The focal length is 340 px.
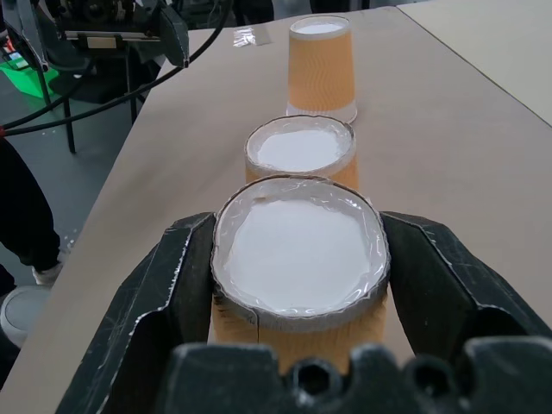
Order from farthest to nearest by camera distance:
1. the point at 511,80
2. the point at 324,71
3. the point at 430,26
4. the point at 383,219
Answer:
the point at 430,26 → the point at 511,80 → the point at 324,71 → the point at 383,219

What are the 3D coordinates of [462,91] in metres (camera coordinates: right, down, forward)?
(0.199, -0.116, 0.359)

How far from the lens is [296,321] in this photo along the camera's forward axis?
7.7cm

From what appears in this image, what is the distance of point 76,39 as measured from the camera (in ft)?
0.737

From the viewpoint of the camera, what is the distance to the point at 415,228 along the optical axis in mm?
81

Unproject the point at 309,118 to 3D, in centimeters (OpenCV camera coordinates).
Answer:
(1.8, -4.3, 17.6)

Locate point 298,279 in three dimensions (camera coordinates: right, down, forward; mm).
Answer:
(6, 20, 87)

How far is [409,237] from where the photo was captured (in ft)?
0.276

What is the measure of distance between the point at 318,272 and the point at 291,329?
1.7cm

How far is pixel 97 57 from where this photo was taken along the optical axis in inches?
9.50

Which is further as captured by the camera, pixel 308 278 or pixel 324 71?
pixel 324 71

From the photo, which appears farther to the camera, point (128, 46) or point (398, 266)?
point (128, 46)

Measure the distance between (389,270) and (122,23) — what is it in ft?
0.806

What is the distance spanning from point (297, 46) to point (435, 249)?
26.7cm

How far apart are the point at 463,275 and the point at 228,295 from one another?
5.1cm

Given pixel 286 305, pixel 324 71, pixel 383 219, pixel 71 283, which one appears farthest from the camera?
pixel 324 71

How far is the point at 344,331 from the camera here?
0.267 feet

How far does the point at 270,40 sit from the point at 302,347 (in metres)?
0.552

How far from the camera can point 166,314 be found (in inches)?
2.38

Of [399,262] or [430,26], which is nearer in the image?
[399,262]

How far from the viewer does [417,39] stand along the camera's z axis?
492mm

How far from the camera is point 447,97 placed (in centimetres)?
35.4
